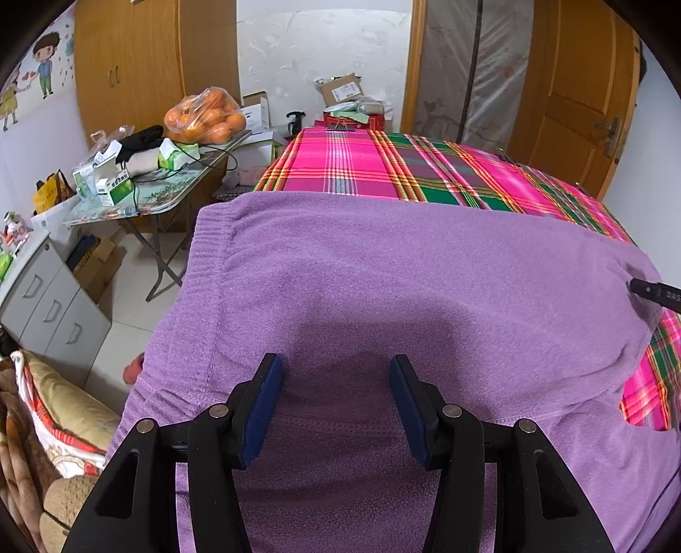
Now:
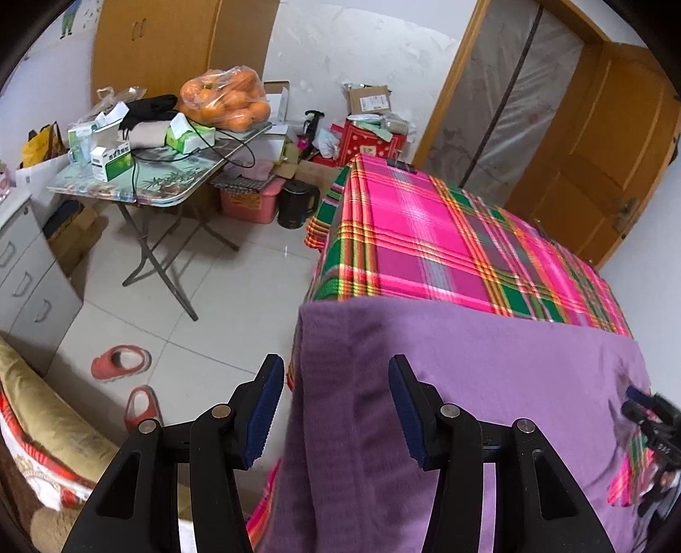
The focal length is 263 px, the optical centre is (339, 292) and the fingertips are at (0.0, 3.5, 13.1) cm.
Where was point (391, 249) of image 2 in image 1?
[300, 178]
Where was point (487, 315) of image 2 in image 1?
[384, 201]
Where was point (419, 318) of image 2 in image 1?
[300, 207]
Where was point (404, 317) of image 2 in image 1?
[283, 207]
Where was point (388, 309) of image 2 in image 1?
[265, 201]
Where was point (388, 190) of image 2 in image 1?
[319, 145]
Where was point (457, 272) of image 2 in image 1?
[366, 182]
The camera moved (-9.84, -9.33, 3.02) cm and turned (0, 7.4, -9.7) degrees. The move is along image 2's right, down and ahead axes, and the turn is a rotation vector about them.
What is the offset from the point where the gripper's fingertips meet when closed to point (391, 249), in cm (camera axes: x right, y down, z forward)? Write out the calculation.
Match in image 1: (300, 178)
Lens distortion: small
Corrected for the turn = (300, 178) rotated by (0, -7.4, 9.7) degrees = (285, 167)
Disparity in x = 285 - 391 = -106 px
Pixels from centre = 285 - 339 = -54 px
Depth = (focal length * move right - pixels from centre * move ahead) / disparity = (263 * (-9.84) - (-54) * 3.02) / (-106) = (-2587.92 - (-163.08)) / (-106) = -2424.84 / (-106) = 22.9 cm
Right of the camera ≈ 4.7 cm
Down from the camera ≈ -3.8 cm
From the fingertips = (right, down, depth) - fingertips = (4.7, -3.8, 22.9) - (0.0, 3.5, 13.1) = (4.7, -7.3, 9.8) cm
Would the fingertips close on that exact spot? no
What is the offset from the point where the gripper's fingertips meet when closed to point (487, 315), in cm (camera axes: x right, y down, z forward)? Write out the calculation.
Match in image 1: (384, 201)
Lens distortion: too large to triangulate
Depth by eye ≈ 19.3 cm
Right of the camera ≈ 12.4 cm
Down from the camera ≈ 2.0 cm
From the fingertips = (right, down, depth) - fingertips = (12.4, 2.0, 19.3) - (0.0, 3.5, 13.1) = (12.4, -1.5, 6.2) cm
Would the fingertips close on that exact spot? no
